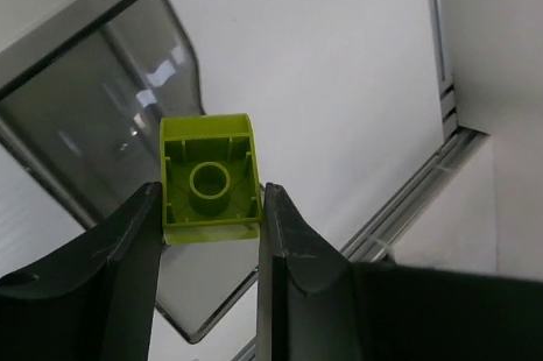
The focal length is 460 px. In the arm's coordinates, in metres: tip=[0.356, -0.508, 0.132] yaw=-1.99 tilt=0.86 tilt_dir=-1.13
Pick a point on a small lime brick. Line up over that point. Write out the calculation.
Small lime brick: pixel (209, 174)
Where the gripper would land: (199, 196)
Gap right in the picture ≈ 0.008 m
Gap up in the picture ≈ 0.005 m
Picture right, in the arm's axes = (cos(yaw), sin(yaw)) = (cos(-1.99), sin(-1.99)) = (-0.407, -0.913)
Picture up, in the arm's axes = (-sin(yaw), cos(yaw)) = (0.913, -0.407)
Move = gap right × picture right + gap up × picture up = 0.008 × (-0.407, -0.913) + 0.005 × (0.913, -0.407) = (0.001, -0.009) m
New position = tip + move = (0.356, -0.508) + (0.001, -0.009) = (0.357, -0.517) m
Length of the move = √(0.001² + (-0.009)²) = 0.009 m
Lined up to begin with (within 0.02 m)? 0.009 < 0.02, so yes
